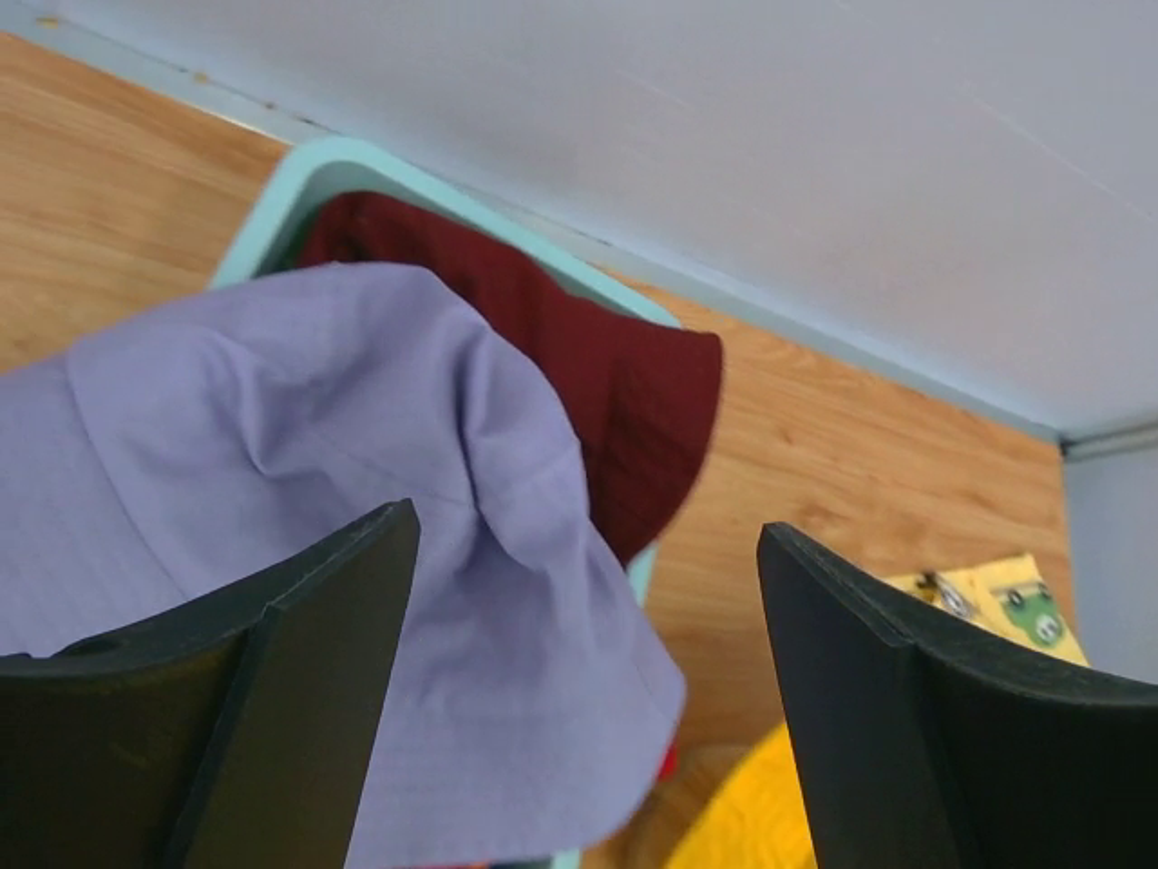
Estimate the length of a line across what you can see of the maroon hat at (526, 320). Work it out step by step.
Real span ≈ 18.7 cm
Edges: (389, 197), (697, 475)
Apparent span = √((697 - 389)² + (475 - 197)²) = 415 px
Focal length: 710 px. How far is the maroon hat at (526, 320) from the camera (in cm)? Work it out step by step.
Distance = focal length × real span / apparent span = 710 × 18.7 / 415 = 32.0 cm
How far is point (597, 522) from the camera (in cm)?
33.0
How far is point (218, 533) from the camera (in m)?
0.22
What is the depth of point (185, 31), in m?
0.41
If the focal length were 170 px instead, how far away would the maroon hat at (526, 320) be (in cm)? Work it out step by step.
Distance = focal length × real span / apparent span = 170 × 18.7 / 415 = 7.7 cm
